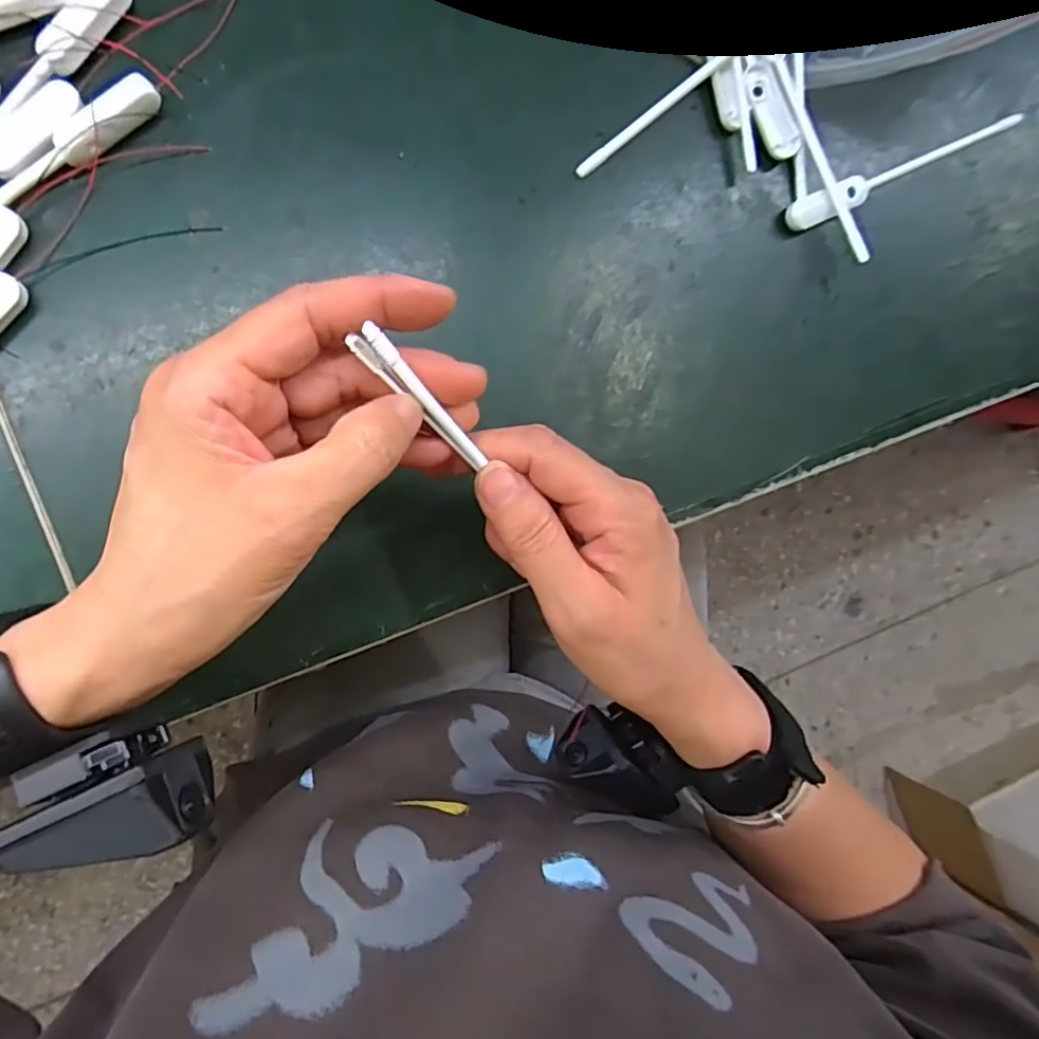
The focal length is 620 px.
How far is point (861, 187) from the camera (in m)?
0.304
